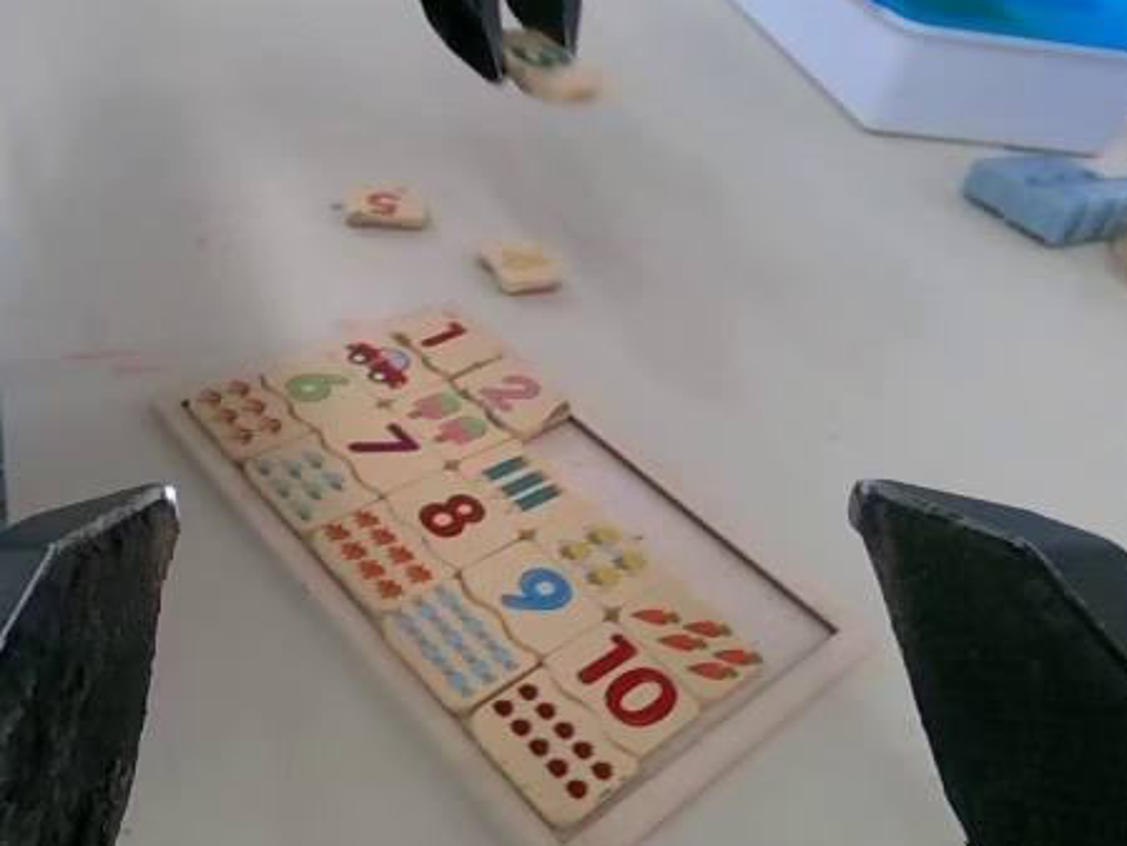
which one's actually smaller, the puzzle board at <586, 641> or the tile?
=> tile
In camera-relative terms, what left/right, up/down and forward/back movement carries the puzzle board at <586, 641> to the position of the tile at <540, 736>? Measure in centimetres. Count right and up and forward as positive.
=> [-1.5, -1.9, -2.4]
